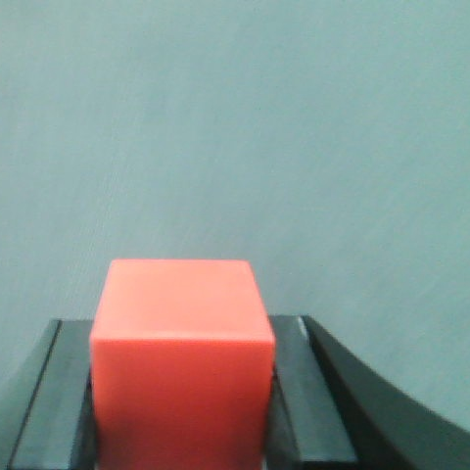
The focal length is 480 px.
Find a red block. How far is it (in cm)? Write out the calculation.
Pixel: (181, 342)
Edge pixels: (92, 364), (272, 364)
Apparent span = 272 - 92 = 180 px
Physical span ≈ 3.4 cm
Depth = focal length · physical span / apparent span = 480 · 3.4 / 180 = 9.1 cm
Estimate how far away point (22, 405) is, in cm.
8.3
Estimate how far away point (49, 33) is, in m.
0.473
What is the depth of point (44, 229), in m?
0.327
